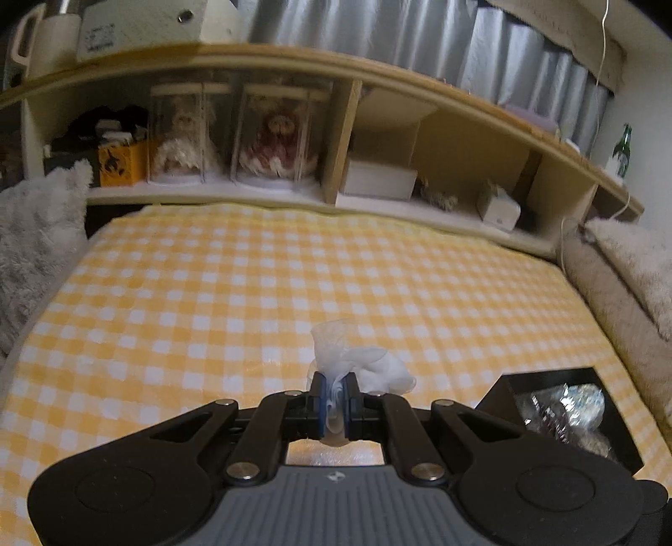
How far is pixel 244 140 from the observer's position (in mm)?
570

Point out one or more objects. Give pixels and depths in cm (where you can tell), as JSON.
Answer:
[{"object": "yellow checked cloth", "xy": [235, 294], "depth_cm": 37.8}, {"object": "white wad", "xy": [361, 366]}]

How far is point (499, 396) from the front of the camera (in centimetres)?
29.7

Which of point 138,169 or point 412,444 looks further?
point 138,169

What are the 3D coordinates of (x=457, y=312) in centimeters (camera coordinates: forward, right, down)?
(46.1, 18.9, 1.0)

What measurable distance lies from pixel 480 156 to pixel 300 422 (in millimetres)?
946

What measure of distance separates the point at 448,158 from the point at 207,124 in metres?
0.637

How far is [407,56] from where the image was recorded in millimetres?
646

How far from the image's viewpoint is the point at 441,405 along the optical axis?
0.092 meters

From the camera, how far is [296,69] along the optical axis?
42.0cm

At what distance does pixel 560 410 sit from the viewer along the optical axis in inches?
11.30

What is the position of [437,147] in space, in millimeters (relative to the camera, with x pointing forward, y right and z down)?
(753, 280, -438)

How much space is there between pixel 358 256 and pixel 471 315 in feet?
0.677

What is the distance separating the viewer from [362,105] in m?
0.552

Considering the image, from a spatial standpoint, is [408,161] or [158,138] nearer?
[158,138]

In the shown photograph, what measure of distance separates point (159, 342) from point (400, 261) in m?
0.386

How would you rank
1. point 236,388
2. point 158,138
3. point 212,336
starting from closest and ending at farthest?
point 236,388, point 212,336, point 158,138

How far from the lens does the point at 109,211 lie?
0.507 m
